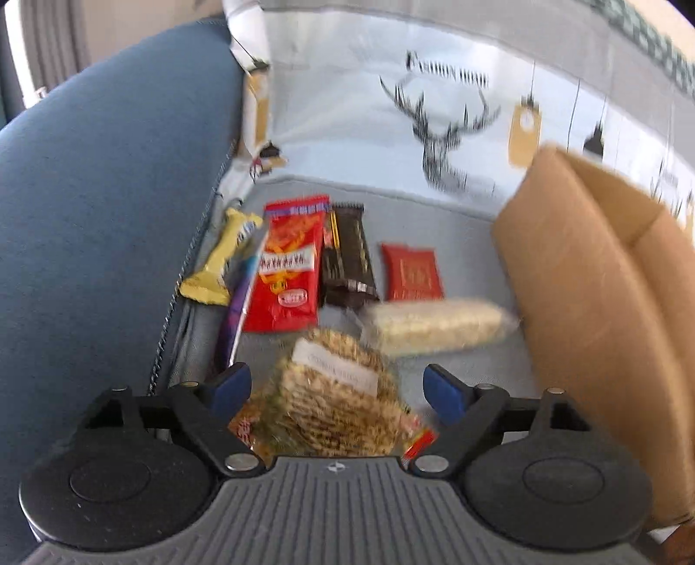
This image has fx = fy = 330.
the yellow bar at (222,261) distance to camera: 23.9 centimeters.
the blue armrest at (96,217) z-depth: 11.9 centimeters.
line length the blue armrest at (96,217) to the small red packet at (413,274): 24.7 centimeters.
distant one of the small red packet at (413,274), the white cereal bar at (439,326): The small red packet.
